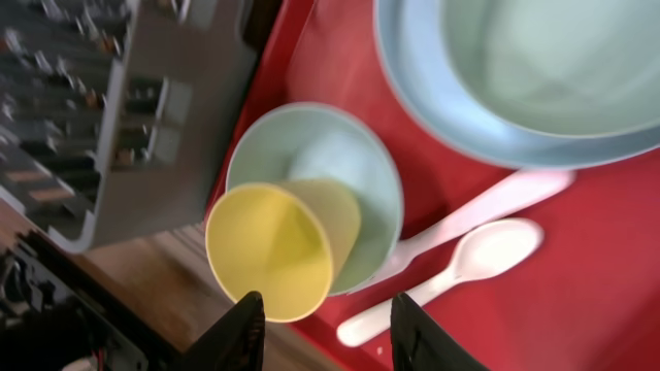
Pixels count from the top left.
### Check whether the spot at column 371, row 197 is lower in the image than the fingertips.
No.

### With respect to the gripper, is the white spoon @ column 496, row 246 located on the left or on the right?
Right.

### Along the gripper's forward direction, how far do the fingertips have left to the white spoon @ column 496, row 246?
9.7 centimetres.

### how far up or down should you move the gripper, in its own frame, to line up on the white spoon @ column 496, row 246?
Down: 4.7 centimetres.

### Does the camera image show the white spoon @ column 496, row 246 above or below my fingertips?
Above.

